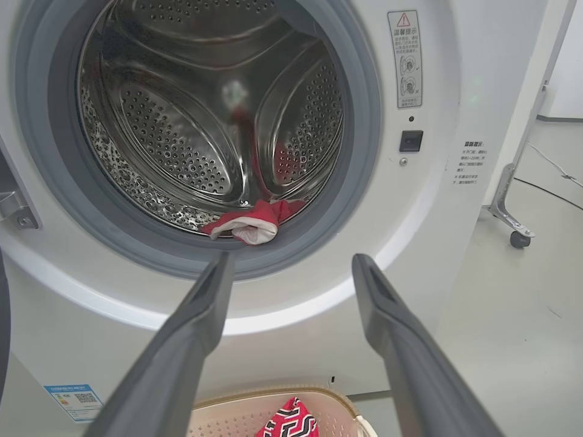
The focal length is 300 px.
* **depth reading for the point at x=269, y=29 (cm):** 30.8
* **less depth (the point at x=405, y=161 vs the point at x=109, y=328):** point at x=405, y=161
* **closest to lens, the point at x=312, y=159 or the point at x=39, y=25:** point at x=39, y=25
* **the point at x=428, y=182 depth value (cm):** 31.0
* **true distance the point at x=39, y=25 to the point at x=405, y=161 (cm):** 34.1
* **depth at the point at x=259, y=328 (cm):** 39.5
